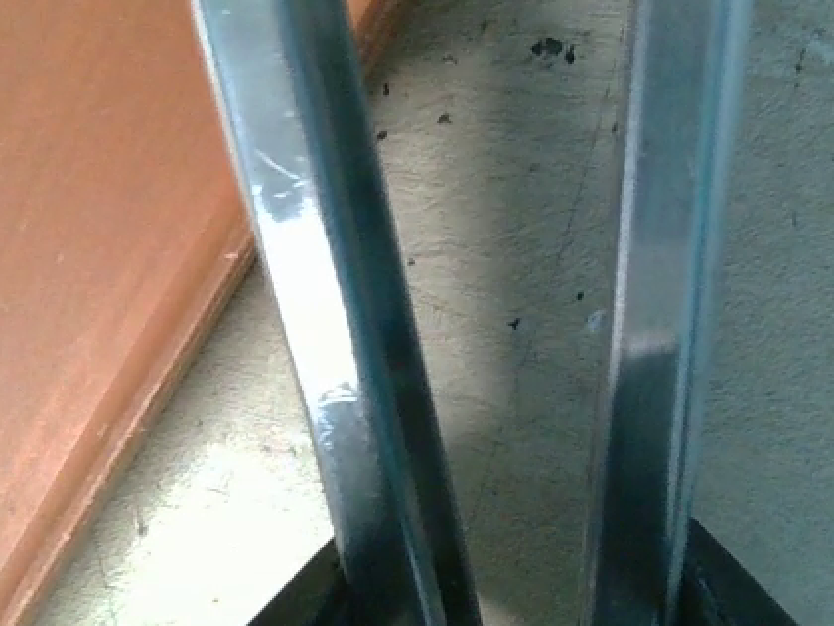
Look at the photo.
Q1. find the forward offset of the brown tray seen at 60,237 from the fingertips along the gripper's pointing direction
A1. Around 2.2 cm to go.

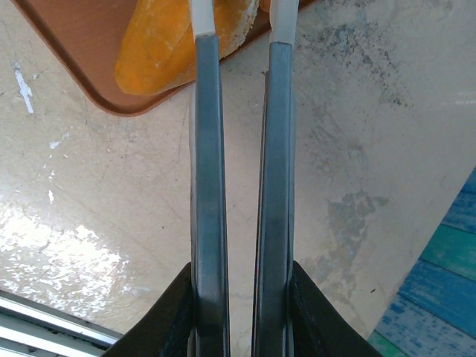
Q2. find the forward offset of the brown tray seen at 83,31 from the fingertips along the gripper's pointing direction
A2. Around 18.9 cm to go.

